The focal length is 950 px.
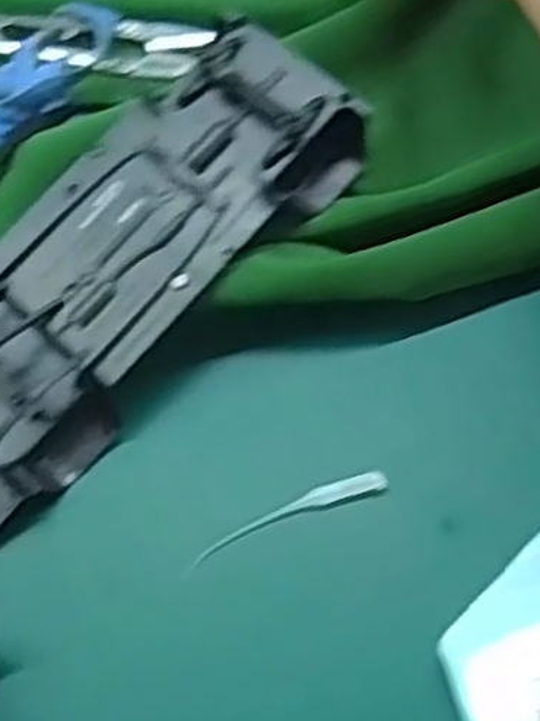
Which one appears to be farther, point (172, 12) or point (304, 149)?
point (172, 12)

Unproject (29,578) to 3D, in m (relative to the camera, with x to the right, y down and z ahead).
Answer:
(-0.076, 0.069, 0.312)

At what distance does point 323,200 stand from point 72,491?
0.429 feet

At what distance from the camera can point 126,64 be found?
400 mm

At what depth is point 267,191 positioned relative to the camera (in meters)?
0.322

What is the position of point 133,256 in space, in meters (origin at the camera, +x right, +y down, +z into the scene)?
(-0.046, -0.035, 0.323)

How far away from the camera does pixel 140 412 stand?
1.080ft

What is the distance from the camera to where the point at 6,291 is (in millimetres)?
328

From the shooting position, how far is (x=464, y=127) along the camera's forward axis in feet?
1.213

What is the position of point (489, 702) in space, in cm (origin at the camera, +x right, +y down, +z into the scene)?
(6.3, 9.8, 27.3)

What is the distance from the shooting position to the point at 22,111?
359 millimetres

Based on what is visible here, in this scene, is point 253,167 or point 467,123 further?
point 467,123

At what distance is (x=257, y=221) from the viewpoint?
32.2 cm

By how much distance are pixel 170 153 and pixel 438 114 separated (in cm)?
11.3

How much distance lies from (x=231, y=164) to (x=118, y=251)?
0.158 feet

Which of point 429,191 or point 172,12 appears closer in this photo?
point 429,191

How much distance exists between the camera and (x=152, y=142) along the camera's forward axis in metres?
0.331

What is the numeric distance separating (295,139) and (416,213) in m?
0.049

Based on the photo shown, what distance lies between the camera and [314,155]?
32.8cm

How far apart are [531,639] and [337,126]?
0.585ft

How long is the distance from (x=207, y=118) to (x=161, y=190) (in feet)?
0.101
